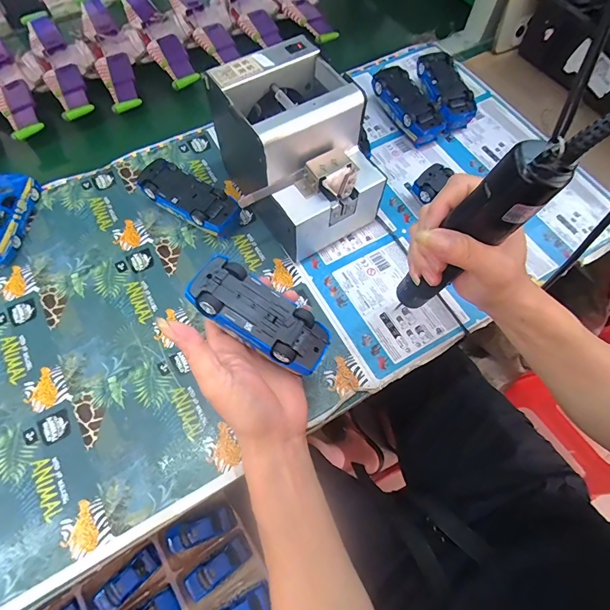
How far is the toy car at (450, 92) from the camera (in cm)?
54.7
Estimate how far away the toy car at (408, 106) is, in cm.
53.4
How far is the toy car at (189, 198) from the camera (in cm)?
46.0
